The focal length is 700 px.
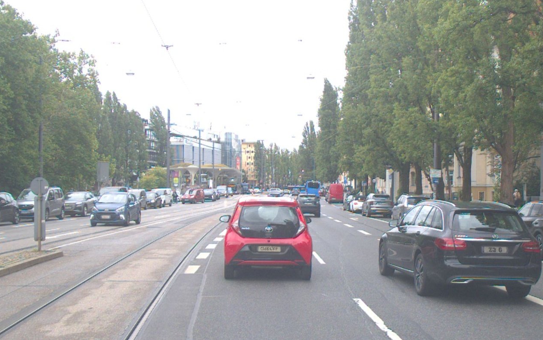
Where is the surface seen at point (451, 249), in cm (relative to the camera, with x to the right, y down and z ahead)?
(254, 106, 967)

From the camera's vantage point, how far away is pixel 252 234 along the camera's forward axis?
12.0 m

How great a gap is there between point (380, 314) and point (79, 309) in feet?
13.0

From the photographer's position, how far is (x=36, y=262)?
578 inches

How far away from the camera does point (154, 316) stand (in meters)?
8.74

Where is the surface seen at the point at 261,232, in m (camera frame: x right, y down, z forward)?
(-0.17, 1.02, 11.97)

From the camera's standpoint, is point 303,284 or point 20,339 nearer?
point 20,339

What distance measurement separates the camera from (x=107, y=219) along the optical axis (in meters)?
31.9

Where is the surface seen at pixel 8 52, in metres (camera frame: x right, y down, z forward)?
(-19.27, -8.19, 52.43)

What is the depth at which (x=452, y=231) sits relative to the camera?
31.8 feet

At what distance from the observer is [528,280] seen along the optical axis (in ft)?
31.4

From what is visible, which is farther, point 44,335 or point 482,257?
point 482,257

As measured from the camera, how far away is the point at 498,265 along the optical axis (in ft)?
31.5

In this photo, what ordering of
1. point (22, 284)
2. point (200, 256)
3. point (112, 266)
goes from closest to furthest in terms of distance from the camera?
point (22, 284), point (112, 266), point (200, 256)

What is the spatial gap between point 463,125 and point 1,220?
23.5 metres

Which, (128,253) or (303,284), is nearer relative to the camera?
(303,284)

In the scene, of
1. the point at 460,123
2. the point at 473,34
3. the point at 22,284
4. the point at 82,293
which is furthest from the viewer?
the point at 460,123

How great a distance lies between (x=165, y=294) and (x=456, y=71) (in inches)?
1141

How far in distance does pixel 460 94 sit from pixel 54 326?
30548 millimetres

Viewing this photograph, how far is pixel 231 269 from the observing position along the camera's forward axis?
12.1 m

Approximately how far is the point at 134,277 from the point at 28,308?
11.6 feet

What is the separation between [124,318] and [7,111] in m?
49.2

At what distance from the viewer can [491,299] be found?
412 inches
